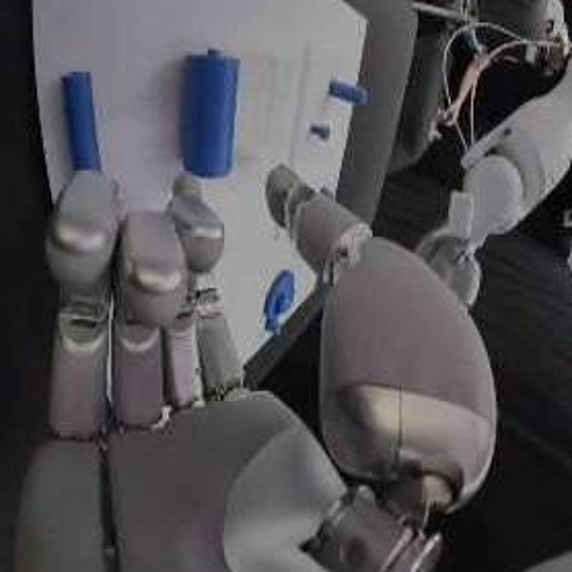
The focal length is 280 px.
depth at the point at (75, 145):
92 millimeters
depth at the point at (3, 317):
103 millimeters
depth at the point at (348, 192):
505 millimeters
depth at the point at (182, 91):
141 millimeters
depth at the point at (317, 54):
236 millimeters
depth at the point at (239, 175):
219 millimeters
